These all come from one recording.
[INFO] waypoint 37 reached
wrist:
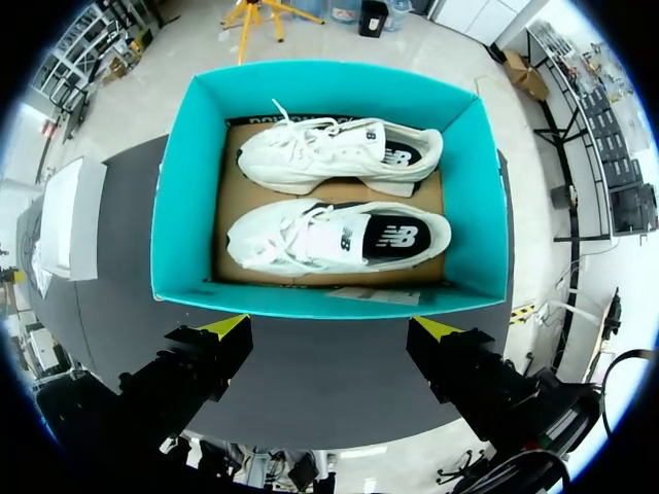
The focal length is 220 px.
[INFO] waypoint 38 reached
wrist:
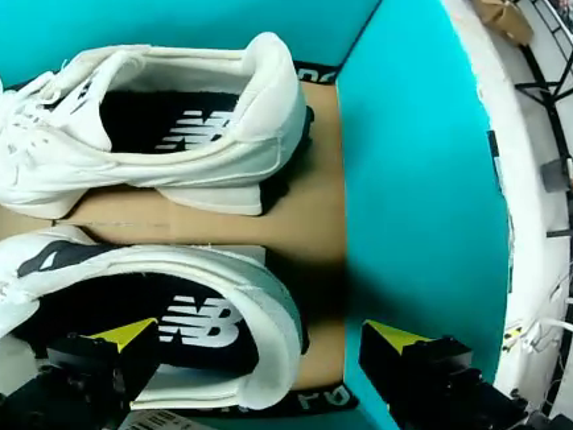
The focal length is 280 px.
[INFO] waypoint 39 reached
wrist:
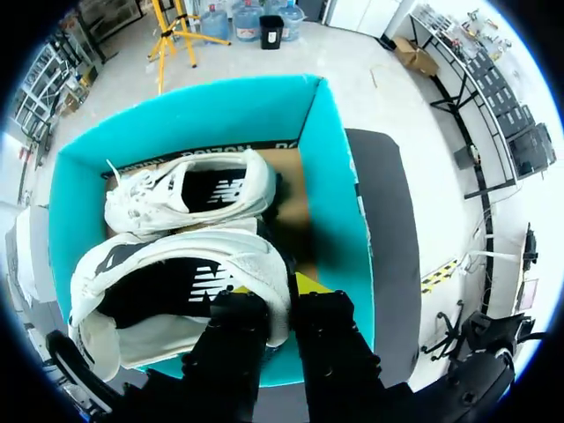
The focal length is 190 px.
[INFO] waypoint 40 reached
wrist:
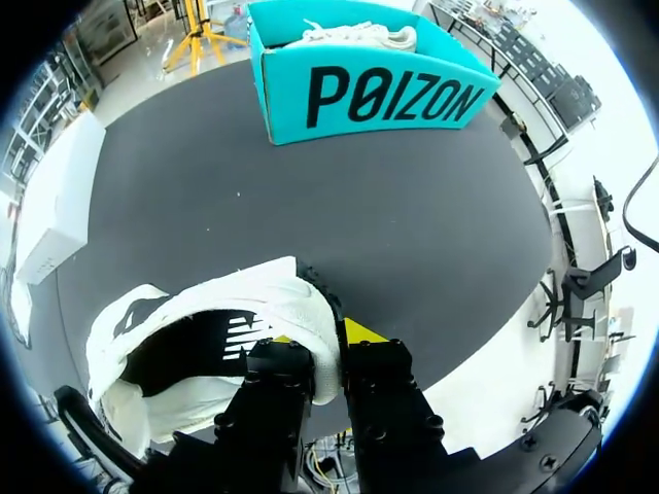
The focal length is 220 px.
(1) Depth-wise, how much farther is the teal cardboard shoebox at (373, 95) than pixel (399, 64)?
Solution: 5.0 cm
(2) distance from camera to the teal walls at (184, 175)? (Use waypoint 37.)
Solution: 22.3 cm
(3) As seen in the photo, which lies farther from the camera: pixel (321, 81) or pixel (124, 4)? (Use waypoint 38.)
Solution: pixel (321, 81)
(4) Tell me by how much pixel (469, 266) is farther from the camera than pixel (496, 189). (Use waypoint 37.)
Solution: 6.3 cm
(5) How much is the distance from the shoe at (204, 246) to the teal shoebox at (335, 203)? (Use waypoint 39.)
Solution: 13.1 cm
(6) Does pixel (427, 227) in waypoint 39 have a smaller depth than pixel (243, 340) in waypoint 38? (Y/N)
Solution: N
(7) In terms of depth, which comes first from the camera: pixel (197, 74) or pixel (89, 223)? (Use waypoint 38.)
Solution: pixel (197, 74)
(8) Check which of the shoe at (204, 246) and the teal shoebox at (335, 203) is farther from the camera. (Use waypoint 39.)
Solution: the teal shoebox
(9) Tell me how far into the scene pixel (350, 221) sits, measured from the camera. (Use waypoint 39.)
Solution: 15.6 cm
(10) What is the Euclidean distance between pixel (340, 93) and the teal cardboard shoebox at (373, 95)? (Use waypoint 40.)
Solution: 4.9 cm
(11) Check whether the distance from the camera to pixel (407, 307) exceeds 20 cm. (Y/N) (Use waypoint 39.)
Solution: Y
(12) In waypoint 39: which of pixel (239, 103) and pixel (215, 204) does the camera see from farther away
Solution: pixel (215, 204)
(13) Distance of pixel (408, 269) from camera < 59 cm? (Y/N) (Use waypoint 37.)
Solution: Y
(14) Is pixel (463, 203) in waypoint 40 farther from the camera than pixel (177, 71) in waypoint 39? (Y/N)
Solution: N
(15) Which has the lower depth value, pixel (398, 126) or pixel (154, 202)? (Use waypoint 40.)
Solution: pixel (154, 202)
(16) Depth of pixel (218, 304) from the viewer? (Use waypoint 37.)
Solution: 17.8 cm
